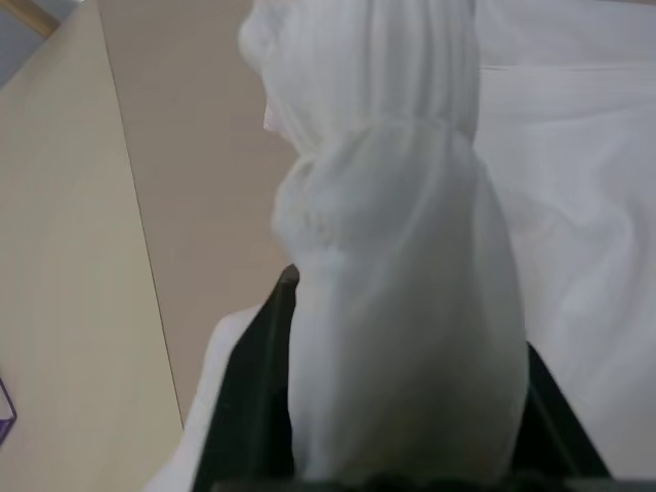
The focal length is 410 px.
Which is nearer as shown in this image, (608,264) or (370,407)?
(370,407)

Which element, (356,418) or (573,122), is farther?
(573,122)

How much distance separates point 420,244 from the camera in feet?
0.243

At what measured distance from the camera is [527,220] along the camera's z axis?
189 millimetres

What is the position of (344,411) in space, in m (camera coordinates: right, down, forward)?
(0.003, 0.026, 0.063)

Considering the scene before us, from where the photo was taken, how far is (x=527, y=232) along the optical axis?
0.188 m

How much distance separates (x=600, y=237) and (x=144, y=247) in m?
0.323

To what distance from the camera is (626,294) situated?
6.40 inches

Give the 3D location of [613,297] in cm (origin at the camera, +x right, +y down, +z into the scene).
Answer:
(11.9, 2.1, 16.4)

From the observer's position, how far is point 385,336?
2.66 inches

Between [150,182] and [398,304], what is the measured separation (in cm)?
34.6

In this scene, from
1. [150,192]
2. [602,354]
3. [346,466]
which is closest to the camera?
[346,466]

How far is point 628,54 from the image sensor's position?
187mm

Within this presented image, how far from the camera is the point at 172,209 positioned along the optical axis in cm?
33.5

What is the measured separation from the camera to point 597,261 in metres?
0.171

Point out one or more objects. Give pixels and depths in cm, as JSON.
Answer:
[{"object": "bunched cloth", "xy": [395, 309], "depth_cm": 6.9}]

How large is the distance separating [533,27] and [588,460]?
219 millimetres

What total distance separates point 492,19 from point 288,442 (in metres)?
0.237
